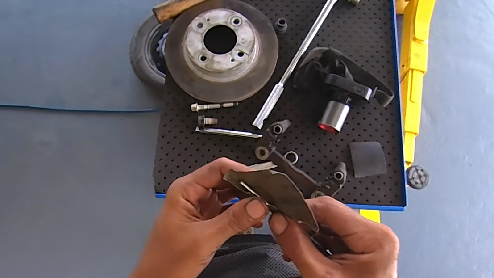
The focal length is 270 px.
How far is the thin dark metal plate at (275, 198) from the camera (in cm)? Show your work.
Edge pixels: (224, 176), (319, 227)
Actual size: about 8.6 cm
Apparent size = sqrt((319 - 224)^2 + (227 - 176)^2) = 108 px
Distance from the camera = focal length * actual size / apparent size = 270 * 8.6 / 108 = 21.5 cm
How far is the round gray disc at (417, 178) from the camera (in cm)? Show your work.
Edge pixels: (417, 165), (417, 189)
Actual size: about 12.0 cm
Apparent size = 189 - 165 = 24 px
Distance from the camera = focal length * actual size / apparent size = 270 * 12.0 / 24 = 135.0 cm
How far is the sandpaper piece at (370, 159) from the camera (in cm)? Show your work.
Edge pixels: (364, 141), (371, 176)
Actual size: about 6.7 cm
Apparent size = sqrt((371 - 364)^2 + (176 - 141)^2) = 36 px
Distance from the camera = focal length * actual size / apparent size = 270 * 6.7 / 36 = 50.2 cm
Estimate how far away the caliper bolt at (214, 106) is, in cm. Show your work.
Edge pixels: (190, 106), (237, 105)
Actual size: about 9.2 cm
Apparent size = sqrt((237 - 190)^2 + (106 - 105)^2) = 47 px
Distance from the camera = focal length * actual size / apparent size = 270 * 9.2 / 47 = 52.9 cm
